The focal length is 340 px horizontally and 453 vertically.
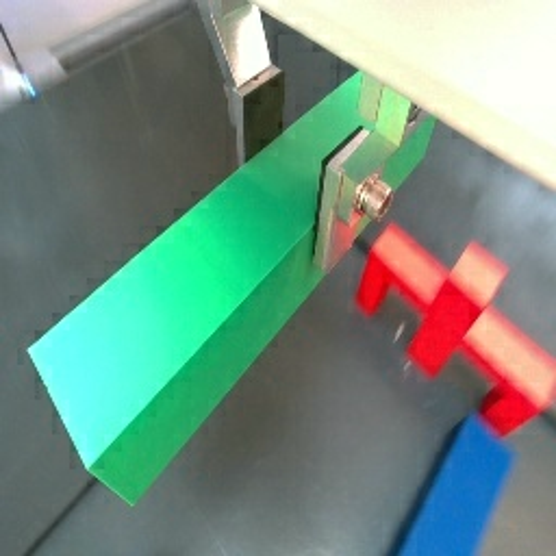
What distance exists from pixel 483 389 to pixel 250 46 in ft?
1.019

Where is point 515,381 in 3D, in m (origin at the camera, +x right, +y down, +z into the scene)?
(0.182, 0.056, 0.250)

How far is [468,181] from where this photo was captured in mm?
329

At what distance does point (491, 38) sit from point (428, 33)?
0.033 feet

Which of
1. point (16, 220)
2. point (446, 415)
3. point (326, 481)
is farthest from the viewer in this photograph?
point (446, 415)

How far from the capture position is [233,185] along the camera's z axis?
0.153 m

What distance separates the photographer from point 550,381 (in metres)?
0.250

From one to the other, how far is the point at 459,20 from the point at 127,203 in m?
0.262

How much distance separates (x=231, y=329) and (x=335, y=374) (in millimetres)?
214

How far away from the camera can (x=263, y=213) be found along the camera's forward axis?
0.475 feet

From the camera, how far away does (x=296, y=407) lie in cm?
30.6

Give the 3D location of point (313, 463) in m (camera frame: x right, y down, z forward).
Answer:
(0.036, 0.116, 0.286)

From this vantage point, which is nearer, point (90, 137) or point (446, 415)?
point (90, 137)

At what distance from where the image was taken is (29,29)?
600 mm

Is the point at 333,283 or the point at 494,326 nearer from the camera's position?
the point at 494,326

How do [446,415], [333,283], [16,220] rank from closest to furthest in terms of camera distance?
[16,220] < [446,415] < [333,283]

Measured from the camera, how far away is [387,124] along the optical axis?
4.76 inches

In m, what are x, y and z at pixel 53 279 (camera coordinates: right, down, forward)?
(-0.160, -0.001, 0.248)

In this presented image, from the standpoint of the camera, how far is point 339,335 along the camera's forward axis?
33.9 cm

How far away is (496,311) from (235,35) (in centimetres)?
31.3

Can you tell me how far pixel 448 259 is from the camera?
0.342 m

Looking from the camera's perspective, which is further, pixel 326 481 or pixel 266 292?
pixel 326 481

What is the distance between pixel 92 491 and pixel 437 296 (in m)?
0.300
